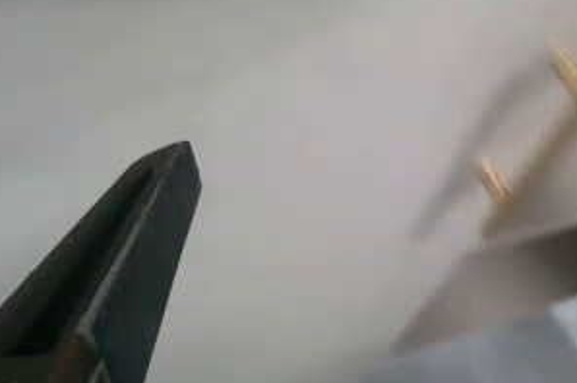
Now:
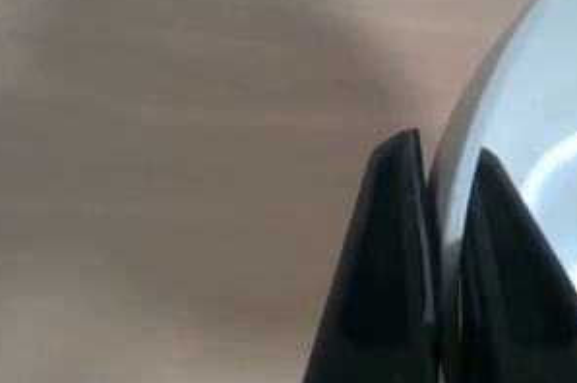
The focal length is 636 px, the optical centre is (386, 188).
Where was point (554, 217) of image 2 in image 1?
out of view
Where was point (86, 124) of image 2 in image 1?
out of view
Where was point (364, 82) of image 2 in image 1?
out of view
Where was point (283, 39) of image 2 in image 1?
out of view
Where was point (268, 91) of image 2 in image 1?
out of view
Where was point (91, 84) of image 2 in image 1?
out of view
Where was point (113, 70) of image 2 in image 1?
out of view
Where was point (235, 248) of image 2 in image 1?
out of view
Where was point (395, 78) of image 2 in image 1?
out of view
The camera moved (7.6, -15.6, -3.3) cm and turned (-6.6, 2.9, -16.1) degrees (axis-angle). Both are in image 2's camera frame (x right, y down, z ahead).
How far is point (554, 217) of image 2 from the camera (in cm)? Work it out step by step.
Match in image 1: out of view, so can't triangulate
Estimated depth: about 16.4 cm
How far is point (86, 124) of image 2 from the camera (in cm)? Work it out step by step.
Match in image 1: out of view, so can't triangulate
Estimated depth: about 17.9 cm
